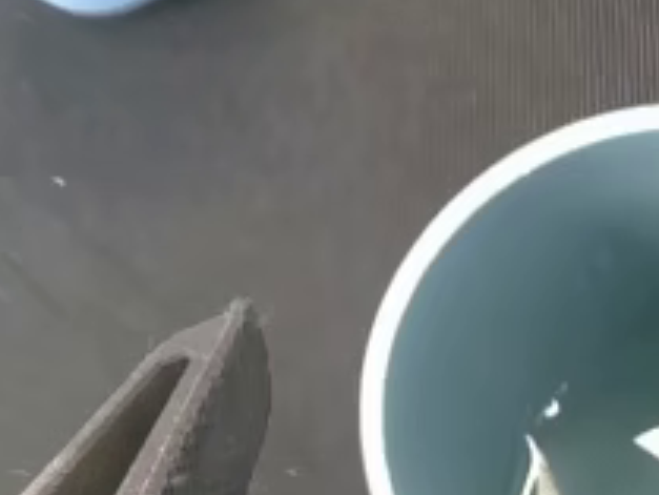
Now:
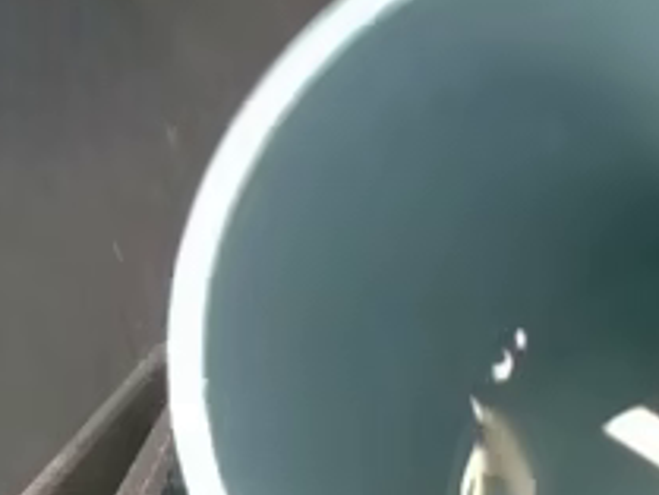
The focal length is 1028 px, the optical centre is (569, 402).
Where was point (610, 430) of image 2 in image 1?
[639, 442]
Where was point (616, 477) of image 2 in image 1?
[640, 492]
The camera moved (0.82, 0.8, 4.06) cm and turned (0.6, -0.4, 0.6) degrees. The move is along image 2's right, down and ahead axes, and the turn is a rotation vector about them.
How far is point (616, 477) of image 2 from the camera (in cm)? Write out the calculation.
Match in image 1: (640, 492)
Lens distortion: small
Corrected for the turn = (640, 492) rotated by (-0.6, 0.4, -0.6) degrees = (648, 502)
Shift in x = 648 - 616 = 32 px
Pixels from centre = 648 - 569 = 79 px
Depth = (focal length * move right - pixels from centre * move ahead) / shift = (1028 * 0.82 - 79 * 4.06) / 32 = (842.96 - 320.74) / 32 = 522.22 / 32 = 16.3 cm
